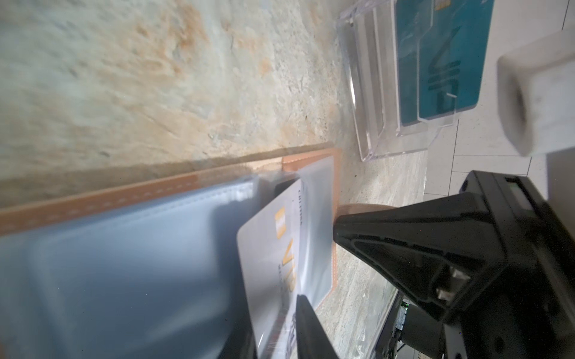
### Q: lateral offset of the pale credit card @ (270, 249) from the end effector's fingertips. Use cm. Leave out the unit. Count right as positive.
-0.4

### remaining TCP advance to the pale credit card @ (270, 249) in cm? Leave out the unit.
0.5

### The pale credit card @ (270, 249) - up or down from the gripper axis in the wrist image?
up

